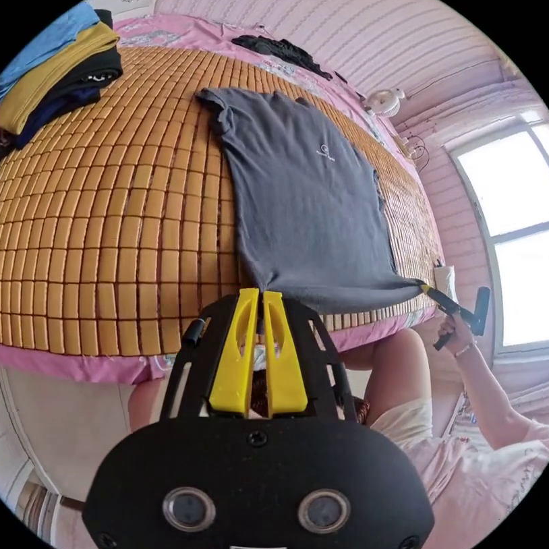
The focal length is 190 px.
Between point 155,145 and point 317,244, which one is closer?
point 155,145

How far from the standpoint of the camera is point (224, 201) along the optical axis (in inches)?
11.17

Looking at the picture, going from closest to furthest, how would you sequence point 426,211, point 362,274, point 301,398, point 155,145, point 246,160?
point 301,398 → point 155,145 → point 246,160 → point 362,274 → point 426,211

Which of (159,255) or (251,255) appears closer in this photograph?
(159,255)

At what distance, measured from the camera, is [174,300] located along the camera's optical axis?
0.219m

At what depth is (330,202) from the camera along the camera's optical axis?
41.6cm

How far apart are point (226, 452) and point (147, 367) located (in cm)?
22.8

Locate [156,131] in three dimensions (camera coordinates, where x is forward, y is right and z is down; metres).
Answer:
(0.241, -0.203, -0.258)

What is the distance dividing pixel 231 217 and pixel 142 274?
0.155 metres

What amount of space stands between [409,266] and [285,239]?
59.1cm

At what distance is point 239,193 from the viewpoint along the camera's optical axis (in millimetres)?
294

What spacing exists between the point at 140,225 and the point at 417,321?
3.111ft

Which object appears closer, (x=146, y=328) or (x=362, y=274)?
(x=146, y=328)

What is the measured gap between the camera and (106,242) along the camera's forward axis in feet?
0.601

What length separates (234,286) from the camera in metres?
0.263

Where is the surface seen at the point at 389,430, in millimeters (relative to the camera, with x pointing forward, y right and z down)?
(322, 298, 381)

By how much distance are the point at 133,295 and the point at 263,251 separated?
7.69 inches

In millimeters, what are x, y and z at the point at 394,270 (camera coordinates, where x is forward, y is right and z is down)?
(540, 382, -19)

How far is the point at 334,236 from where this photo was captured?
1.299ft

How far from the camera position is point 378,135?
932 millimetres

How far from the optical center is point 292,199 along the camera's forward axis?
35.5 centimetres

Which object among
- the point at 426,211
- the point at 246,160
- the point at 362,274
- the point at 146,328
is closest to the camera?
the point at 146,328

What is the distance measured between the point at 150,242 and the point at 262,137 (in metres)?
0.311
